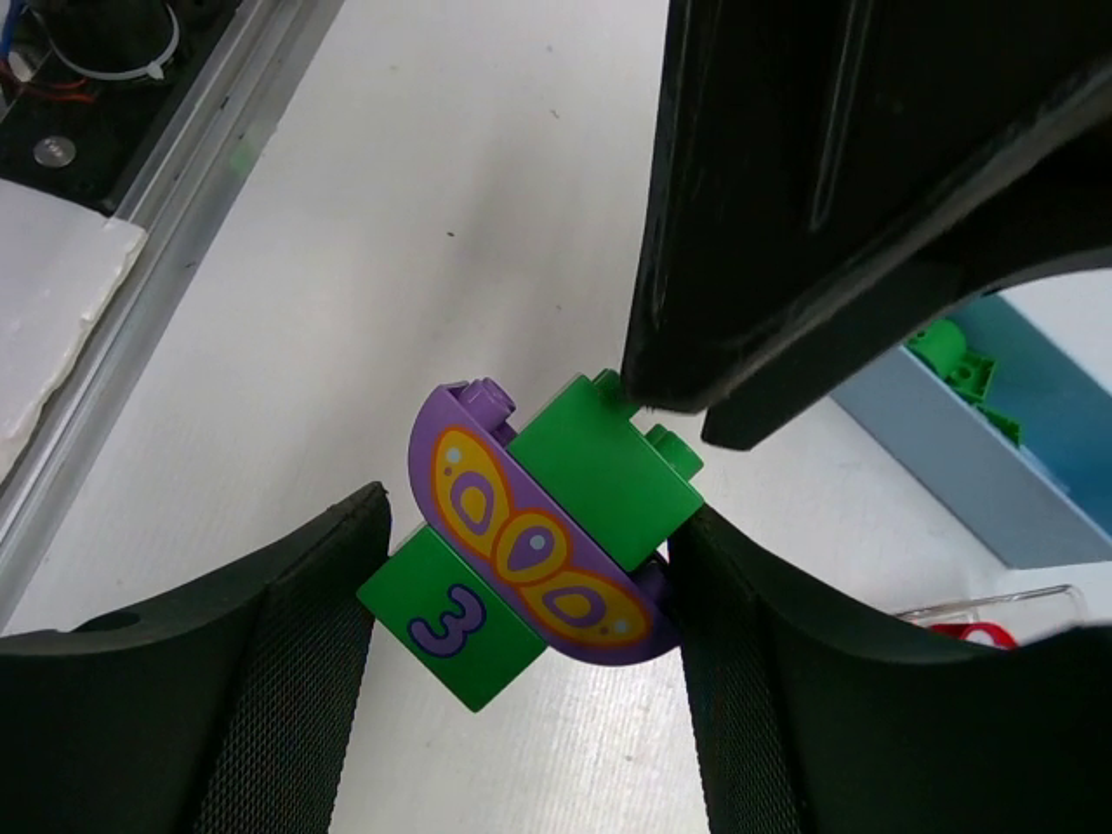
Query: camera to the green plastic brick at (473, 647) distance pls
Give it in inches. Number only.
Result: 4.8
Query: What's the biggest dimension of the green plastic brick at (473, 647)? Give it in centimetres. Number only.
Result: 3.1
